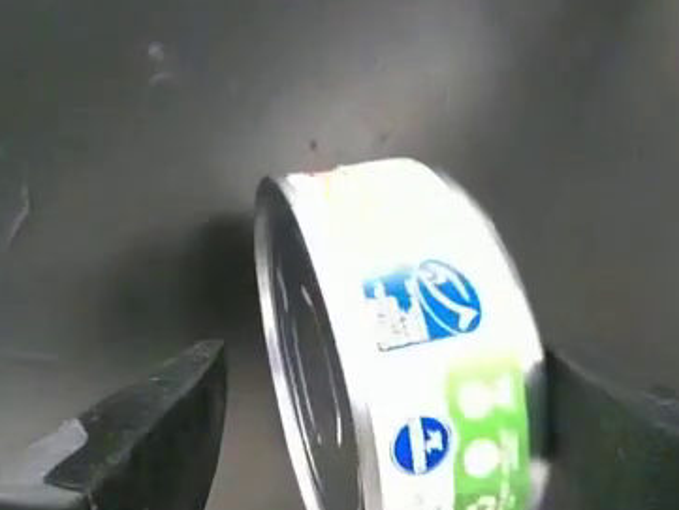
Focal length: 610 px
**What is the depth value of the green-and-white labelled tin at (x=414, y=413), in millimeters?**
roughly 94 millimeters

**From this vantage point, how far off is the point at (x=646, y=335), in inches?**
roughly 7.5 inches

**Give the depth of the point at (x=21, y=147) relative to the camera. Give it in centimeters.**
roughly 15.0 centimeters

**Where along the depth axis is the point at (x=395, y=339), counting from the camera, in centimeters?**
roughly 9.5 centimeters

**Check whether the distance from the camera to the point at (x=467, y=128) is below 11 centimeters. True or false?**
false

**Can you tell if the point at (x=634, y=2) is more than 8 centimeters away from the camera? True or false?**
true

